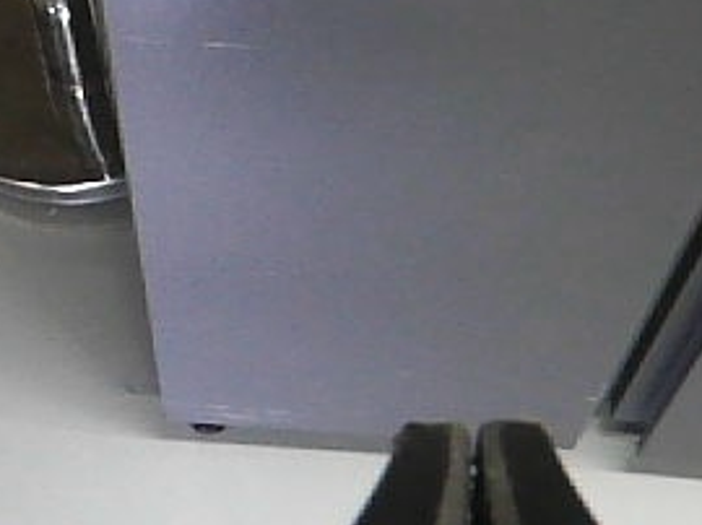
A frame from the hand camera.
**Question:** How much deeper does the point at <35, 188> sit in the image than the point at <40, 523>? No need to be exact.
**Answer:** 27 cm

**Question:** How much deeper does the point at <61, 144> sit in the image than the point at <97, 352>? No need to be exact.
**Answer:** 21 cm

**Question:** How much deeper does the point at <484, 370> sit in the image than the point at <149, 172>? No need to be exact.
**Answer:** 30 cm

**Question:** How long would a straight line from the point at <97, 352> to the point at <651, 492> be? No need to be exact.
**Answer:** 54 cm

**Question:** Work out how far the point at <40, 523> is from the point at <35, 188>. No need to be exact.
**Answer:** 39 cm

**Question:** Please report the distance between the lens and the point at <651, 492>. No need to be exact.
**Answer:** 122 cm

